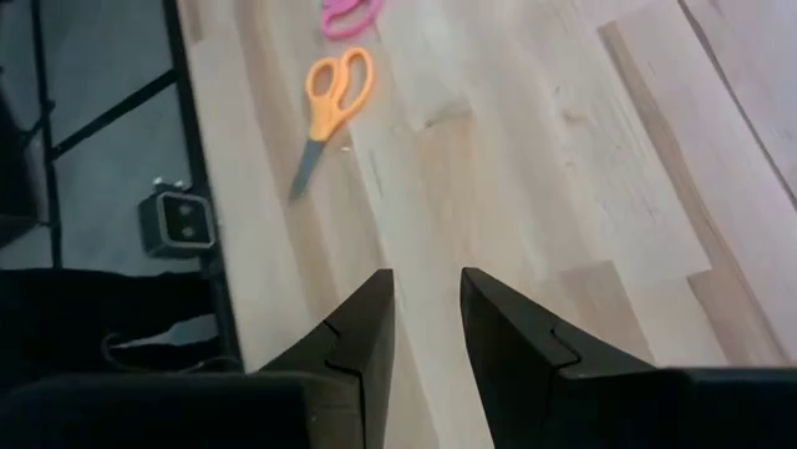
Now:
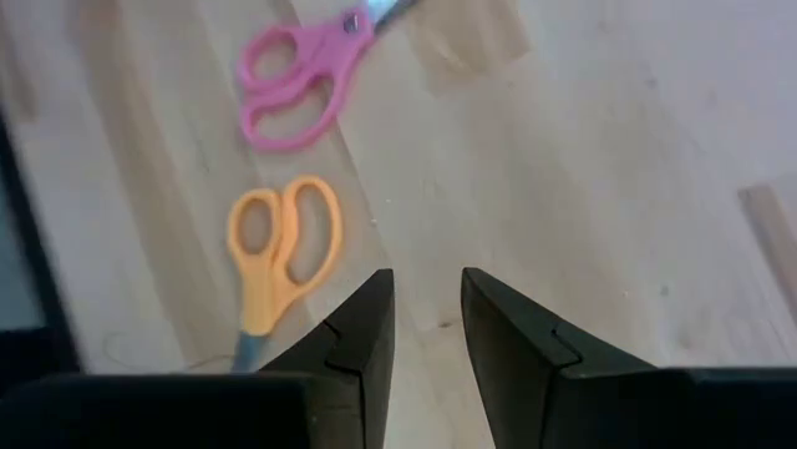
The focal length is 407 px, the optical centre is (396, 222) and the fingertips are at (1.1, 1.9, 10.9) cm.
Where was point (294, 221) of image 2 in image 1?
[346, 75]
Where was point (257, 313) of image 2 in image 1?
[319, 126]
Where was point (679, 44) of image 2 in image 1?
out of view
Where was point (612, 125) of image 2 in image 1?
out of view
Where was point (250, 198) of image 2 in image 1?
[321, 65]
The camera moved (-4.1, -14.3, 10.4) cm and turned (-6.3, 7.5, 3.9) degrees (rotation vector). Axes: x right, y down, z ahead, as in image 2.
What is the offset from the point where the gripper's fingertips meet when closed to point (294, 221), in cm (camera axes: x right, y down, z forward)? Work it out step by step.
Match in image 1: (346, 75)
Lens distortion: small
Without the rotation = (346, 75) rotated by (6.3, -7.5, -3.9) degrees = (275, 23)
Disparity in y = 23 − 221 = -198 px
Pixels from centre = 23 − 222 = -199 px
Depth = (focal length × move down − pixels from centre × move ahead) / disparity = (407 × (-14.3) − (-199) × 10.4) / (-198) = (-5820.1 − (-2069.6)) / (-198) = -3750.5 / (-198) = 18.9 cm
Right of the camera = (x − centre x) × depth / focal length = (294 − 396) × 18.9 / 407 = -4.7 cm
Down from the camera = (y − centre y) × depth / focal length = (221 − 222) × 18.9 / 407 = 0.0 cm
From the fingertips = (right, down, depth) − fingertips = (-4.7, 0.0, 18.9) − (1.1, 1.9, 10.9) = (-5.8, -1.9, 8.0) cm
Would the fingertips close on that exact spot? no
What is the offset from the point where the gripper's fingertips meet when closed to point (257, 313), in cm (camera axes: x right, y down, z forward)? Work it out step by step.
Match in image 1: (319, 126)
Lens distortion: small
Without the rotation = (319, 126) rotated by (6.3, -7.5, -3.9) degrees = (250, 81)
Disparity in y = 81 − 313 = -232 px
Pixels from centre = 81 − 222 = -141 px
Depth = (focal length × move down − pixels from centre × move ahead) / disparity = (407 × (-14.3) − (-141) × 10.4) / (-232) = (-5820.1 − (-1466.4)) / (-232) = -4353.7 / (-232) = 18.8 cm
Right of the camera = (x − centre x) × depth / focal length = (257 − 396) × 18.8 / 407 = -6.4 cm
Down from the camera = (y − centre y) × depth / focal length = (313 − 222) × 18.8 / 407 = 4.2 cm
From the fingertips = (right, down, depth) − fingertips = (-6.4, 4.2, 18.8) − (1.1, 1.9, 10.9) = (-7.5, 2.3, 7.9) cm
Would the fingertips close on that exact spot? no
